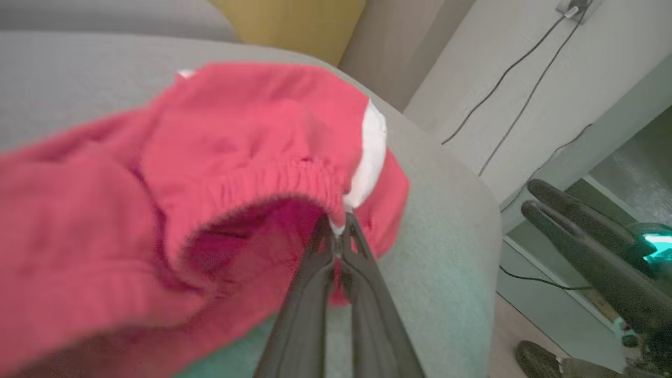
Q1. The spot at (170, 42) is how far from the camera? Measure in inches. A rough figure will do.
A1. 12 inches

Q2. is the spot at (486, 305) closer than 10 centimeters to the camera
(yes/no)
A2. No

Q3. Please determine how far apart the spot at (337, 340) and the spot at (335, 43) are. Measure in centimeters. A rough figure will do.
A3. 81 centimeters

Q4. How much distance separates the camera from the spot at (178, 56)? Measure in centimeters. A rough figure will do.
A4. 28 centimeters

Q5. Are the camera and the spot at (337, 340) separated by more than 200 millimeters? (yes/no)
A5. No

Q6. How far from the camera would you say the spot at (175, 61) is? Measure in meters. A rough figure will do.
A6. 0.27 meters

